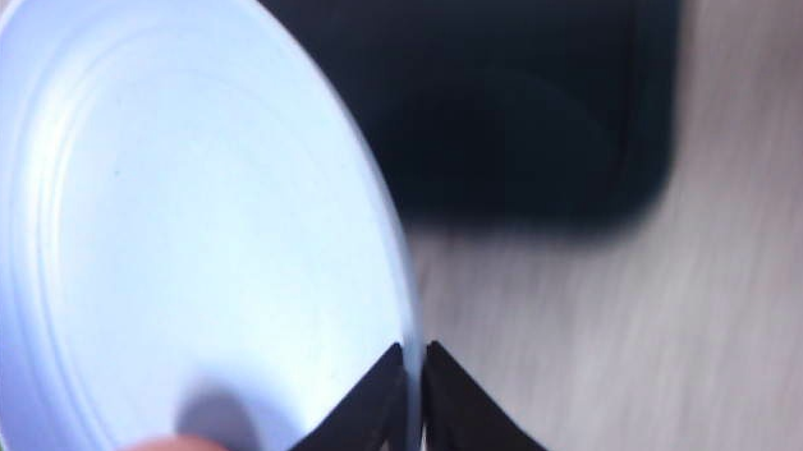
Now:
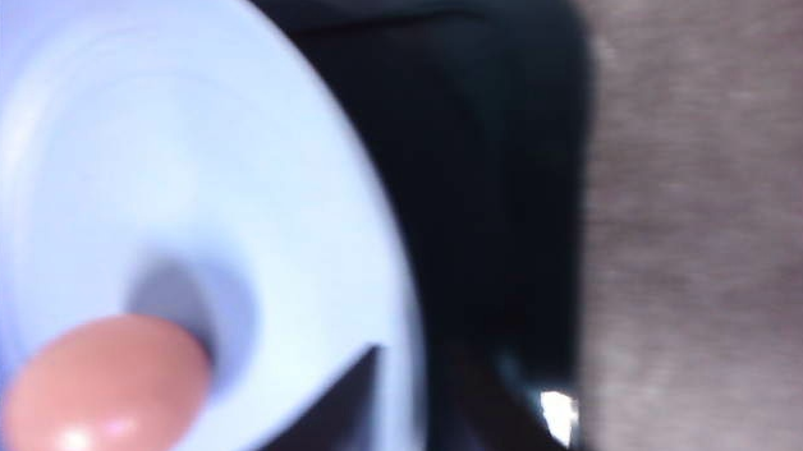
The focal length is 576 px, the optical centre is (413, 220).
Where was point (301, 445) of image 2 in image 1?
on the gripper
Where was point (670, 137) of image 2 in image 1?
out of view
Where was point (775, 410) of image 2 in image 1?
out of view
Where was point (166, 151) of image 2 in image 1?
out of view
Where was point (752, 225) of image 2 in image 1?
out of view
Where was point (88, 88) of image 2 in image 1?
out of view
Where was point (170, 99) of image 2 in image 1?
out of view
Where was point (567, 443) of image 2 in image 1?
on the gripper
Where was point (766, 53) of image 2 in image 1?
out of view
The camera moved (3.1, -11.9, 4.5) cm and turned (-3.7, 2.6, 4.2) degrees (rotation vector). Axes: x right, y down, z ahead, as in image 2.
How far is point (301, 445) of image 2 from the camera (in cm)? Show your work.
Same point in image 1: it moves with the camera, so can't triangulate
Depth ≈ 8.1 cm
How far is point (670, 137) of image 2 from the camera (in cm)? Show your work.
Same point in image 1: out of view, so can't triangulate
Depth ≈ 11.1 cm
